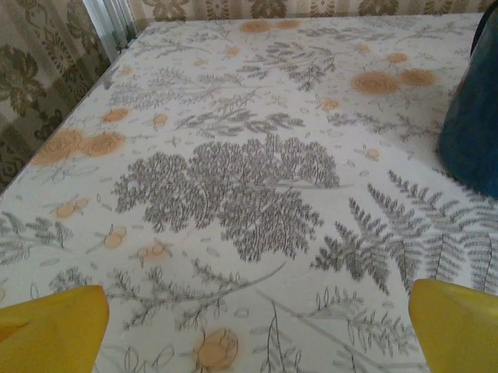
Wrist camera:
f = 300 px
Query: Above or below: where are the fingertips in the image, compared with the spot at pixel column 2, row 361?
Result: above
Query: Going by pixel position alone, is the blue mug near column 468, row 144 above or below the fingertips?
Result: above
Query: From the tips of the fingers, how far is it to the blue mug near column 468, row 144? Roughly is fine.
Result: approximately 16 centimeters
